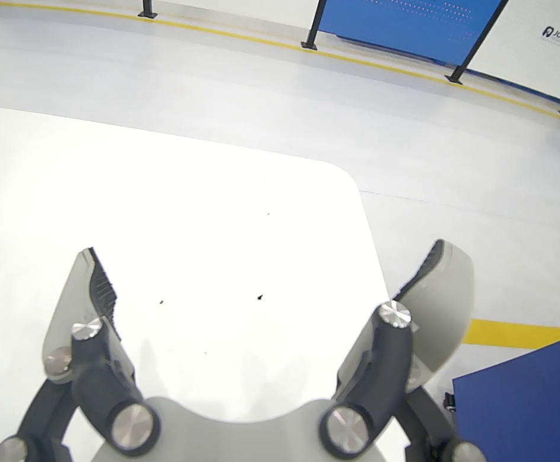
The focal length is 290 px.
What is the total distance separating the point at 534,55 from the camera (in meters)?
2.580

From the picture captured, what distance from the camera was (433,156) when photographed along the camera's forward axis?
73.01 inches

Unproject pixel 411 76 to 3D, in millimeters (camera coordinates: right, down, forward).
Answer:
(1197, -1406, 2669)

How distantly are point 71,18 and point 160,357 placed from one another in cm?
300.7

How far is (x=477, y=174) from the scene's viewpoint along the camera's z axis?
6.047ft

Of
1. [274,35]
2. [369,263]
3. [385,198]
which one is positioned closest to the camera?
[369,263]

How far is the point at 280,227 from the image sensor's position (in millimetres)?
341

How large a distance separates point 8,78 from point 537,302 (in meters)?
2.952

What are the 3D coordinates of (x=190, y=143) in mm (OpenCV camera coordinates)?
(-130, -124, 401)

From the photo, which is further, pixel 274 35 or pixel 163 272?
pixel 274 35

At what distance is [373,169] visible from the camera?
63.91 inches

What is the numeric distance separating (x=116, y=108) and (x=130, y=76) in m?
0.359

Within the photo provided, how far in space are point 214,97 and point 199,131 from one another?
37.4 cm

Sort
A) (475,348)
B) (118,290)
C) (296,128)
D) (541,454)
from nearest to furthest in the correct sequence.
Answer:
(118,290), (541,454), (475,348), (296,128)

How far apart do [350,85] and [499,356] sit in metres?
1.991

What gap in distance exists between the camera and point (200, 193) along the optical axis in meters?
0.346

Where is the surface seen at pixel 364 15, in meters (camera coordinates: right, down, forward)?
(0.687, -1.750, 2.336)

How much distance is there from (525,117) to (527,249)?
6.356ft

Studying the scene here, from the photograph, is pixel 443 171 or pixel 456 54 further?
pixel 456 54

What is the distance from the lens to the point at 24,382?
0.183m

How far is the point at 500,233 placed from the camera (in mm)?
1536

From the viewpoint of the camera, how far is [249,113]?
1.693 m

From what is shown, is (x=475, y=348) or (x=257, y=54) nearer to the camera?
(x=475, y=348)
